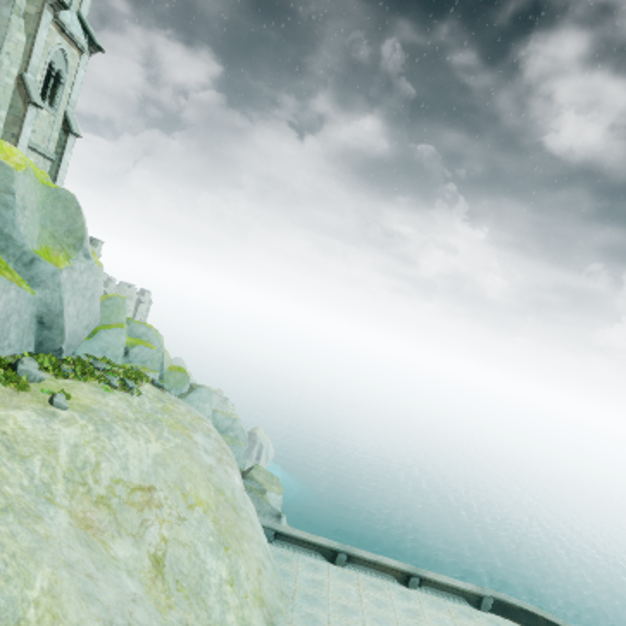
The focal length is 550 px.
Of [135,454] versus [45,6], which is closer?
[135,454]

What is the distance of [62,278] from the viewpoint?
2255 cm

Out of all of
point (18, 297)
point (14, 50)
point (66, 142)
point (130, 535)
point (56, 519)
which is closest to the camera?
point (56, 519)

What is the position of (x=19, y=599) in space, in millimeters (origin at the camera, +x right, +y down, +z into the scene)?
(-6052, 5983, 11023)

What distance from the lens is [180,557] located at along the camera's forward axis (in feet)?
56.5

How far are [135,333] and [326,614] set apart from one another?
16.3 meters

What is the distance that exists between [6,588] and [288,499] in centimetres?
6845

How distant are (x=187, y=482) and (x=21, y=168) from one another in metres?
13.5

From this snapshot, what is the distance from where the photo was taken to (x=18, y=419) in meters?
16.6

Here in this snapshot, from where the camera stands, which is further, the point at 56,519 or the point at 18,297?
the point at 18,297

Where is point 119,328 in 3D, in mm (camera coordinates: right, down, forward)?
(-9176, 965, 26893)

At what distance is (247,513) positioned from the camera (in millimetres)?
21784

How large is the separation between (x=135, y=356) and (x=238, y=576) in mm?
12830

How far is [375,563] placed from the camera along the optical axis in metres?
25.1

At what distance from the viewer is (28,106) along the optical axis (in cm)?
2799

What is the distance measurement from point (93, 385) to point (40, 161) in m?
15.4

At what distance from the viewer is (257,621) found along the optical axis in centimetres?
1796

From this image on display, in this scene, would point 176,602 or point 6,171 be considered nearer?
point 176,602

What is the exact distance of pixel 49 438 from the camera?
16.7m

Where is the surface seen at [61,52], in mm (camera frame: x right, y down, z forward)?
(-12744, -12940, 30560)

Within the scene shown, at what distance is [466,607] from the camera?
24.7 m

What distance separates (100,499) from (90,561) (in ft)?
9.00

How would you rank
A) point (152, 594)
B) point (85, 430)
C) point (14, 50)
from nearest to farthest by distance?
point (152, 594)
point (85, 430)
point (14, 50)
